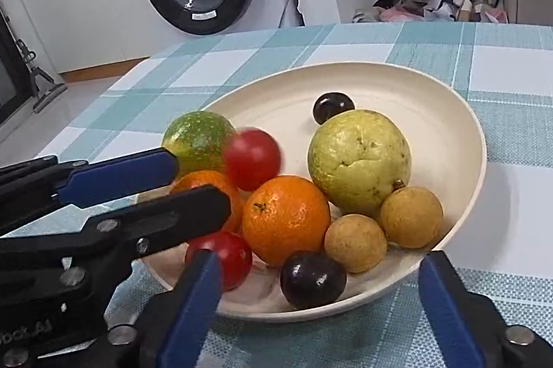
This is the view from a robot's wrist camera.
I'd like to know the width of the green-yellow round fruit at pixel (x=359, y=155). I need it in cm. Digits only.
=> 4.3
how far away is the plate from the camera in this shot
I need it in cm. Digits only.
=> 22.4
